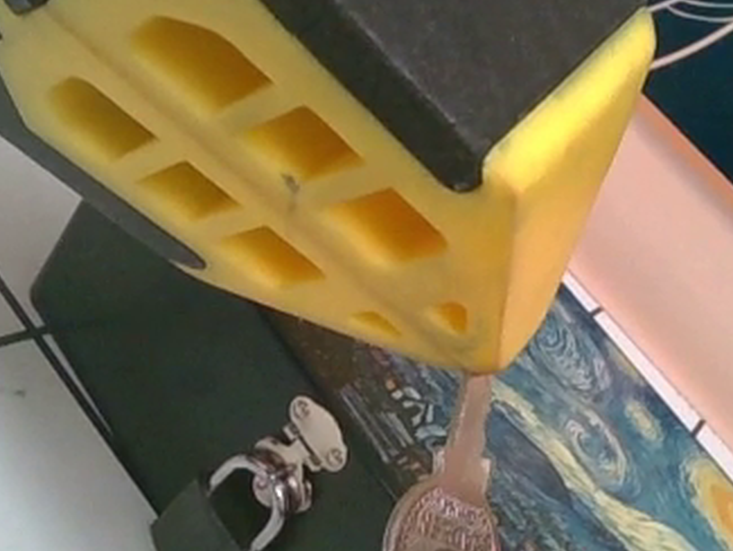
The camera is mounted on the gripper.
What distance is there between the padlock near [224, 520] and the key near [440, 529]?
=> 0.173 metres
I want to know how far the padlock near [224, 520] is from the camera.
=> 0.255 metres
Camera distance of the point at [138, 509]?
=> 0.285 metres
How far apart, point to point, are the point at [314, 55] and the painted box near [634, 466]?
=> 0.277 metres
What depth would a depth sensor at the camera report for the key near [440, 529]?
=> 0.095 metres
Depth check: which is nearer the camera, the painted box near [634, 466] or the point at [314, 55]?
=> the point at [314, 55]
